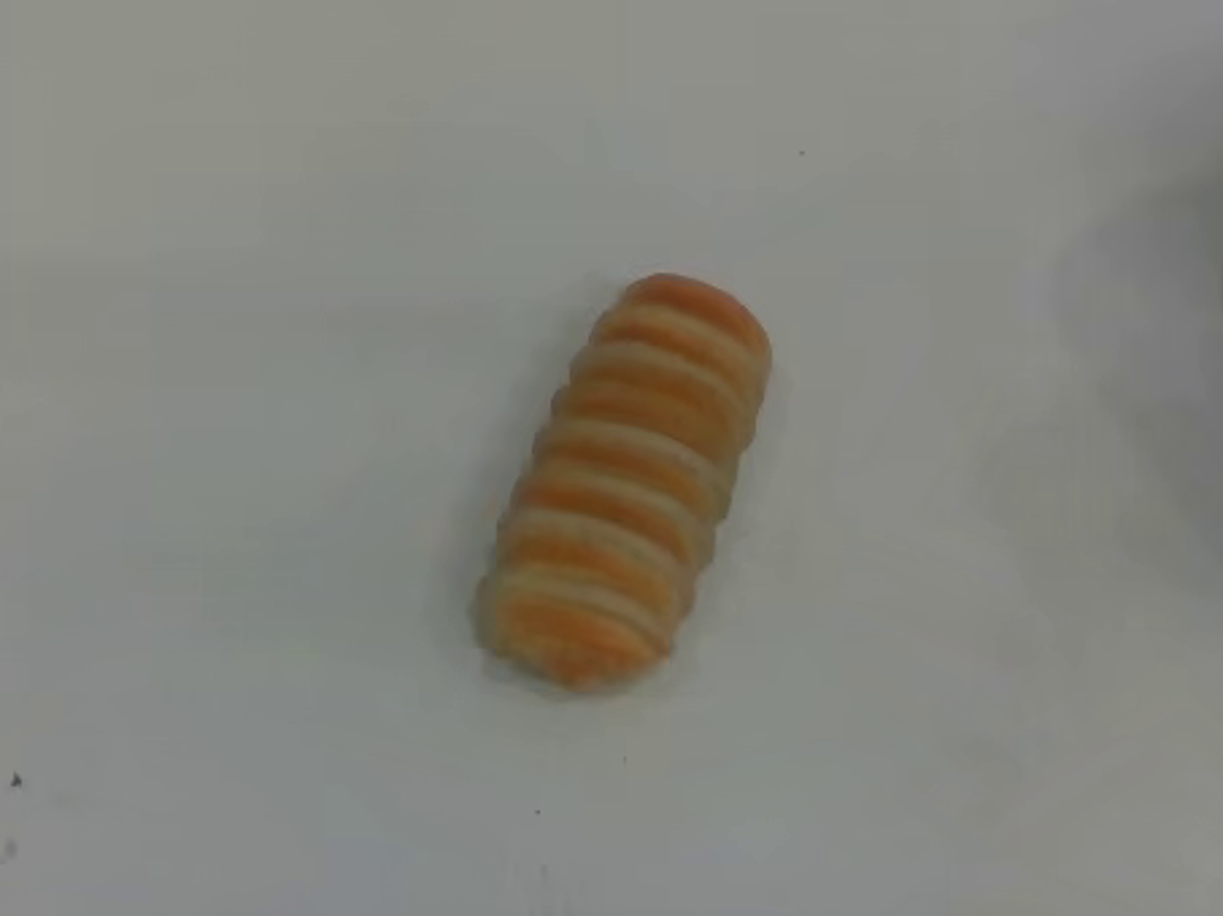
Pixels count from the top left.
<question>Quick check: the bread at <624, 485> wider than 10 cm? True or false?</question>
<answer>False</answer>
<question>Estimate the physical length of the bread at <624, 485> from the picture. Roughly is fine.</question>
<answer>14 cm</answer>
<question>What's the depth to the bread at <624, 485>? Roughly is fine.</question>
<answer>51 cm</answer>
